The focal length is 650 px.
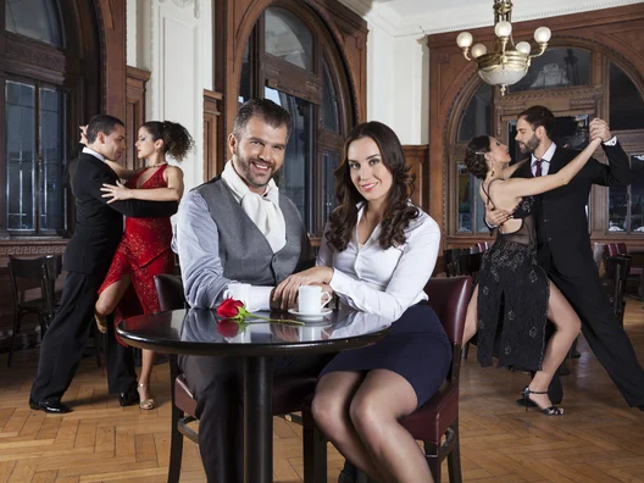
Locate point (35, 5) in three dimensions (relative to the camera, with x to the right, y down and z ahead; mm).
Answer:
(-2302, -1899, 5230)

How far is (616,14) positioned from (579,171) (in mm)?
7150

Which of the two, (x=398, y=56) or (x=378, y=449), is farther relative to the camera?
(x=398, y=56)

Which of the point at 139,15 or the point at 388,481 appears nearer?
the point at 388,481

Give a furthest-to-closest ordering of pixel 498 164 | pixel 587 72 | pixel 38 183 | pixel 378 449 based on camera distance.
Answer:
pixel 587 72
pixel 38 183
pixel 498 164
pixel 378 449

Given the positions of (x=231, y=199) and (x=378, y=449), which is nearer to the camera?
(x=378, y=449)

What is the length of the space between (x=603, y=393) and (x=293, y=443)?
6.75ft

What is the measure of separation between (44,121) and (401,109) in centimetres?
651

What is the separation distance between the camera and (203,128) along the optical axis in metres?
6.37

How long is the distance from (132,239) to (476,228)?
780 cm

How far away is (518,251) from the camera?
3.47 metres

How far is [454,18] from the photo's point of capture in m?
10.3

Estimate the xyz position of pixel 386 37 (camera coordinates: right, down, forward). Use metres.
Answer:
(1.03, -3.28, 10.46)

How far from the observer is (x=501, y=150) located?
3613 mm

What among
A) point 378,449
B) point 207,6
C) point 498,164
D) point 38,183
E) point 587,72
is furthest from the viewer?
point 587,72

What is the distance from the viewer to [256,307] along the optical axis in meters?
1.92

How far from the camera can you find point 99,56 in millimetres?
5423

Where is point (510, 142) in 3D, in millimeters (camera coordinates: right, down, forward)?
(2983, -1574, 10316)

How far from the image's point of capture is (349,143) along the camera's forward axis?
7.59 ft

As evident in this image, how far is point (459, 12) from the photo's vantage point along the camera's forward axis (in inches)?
402

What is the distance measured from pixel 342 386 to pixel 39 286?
4.31 metres

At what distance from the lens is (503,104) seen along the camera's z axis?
10.2m

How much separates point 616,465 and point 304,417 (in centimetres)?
153
